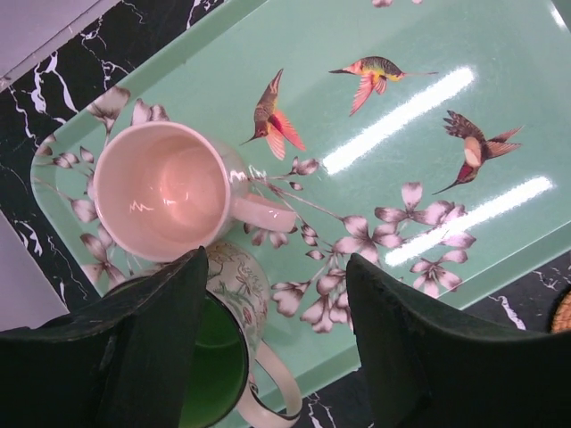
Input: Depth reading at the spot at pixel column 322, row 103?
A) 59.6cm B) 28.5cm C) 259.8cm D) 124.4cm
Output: B
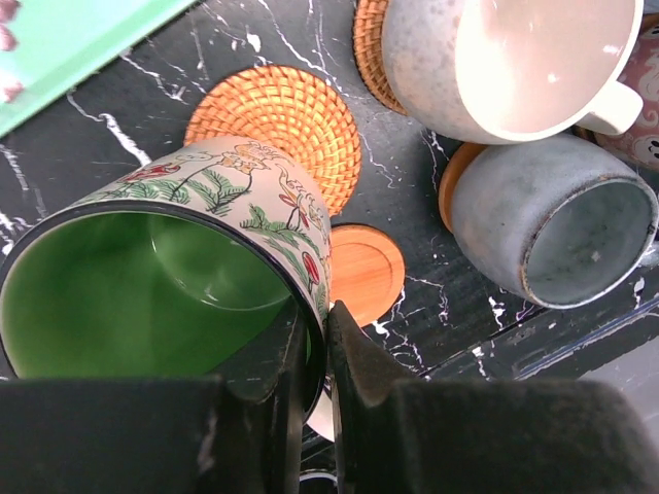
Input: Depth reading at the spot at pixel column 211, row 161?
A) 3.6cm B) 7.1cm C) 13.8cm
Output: C
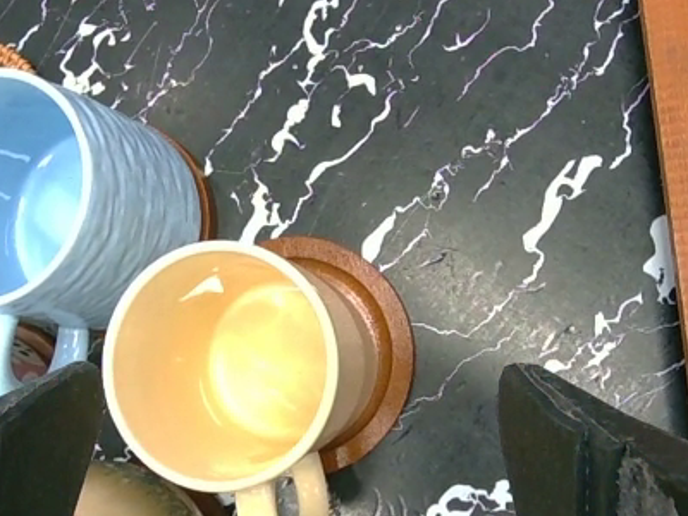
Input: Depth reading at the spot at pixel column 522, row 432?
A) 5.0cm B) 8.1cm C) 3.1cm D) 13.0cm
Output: D
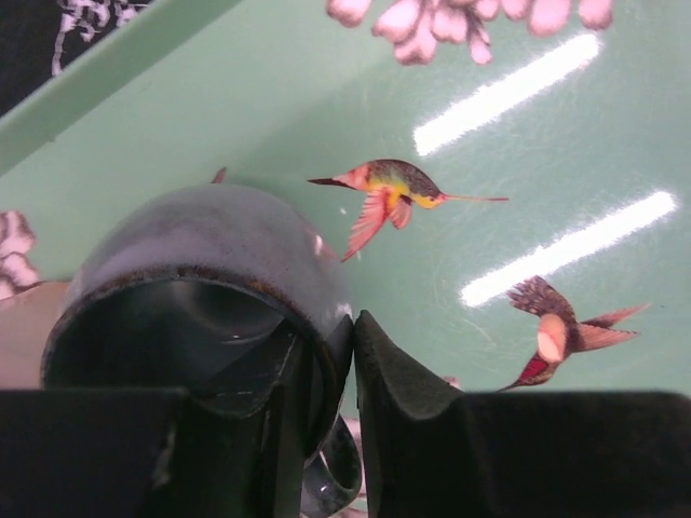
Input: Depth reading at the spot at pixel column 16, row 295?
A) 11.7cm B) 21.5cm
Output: B
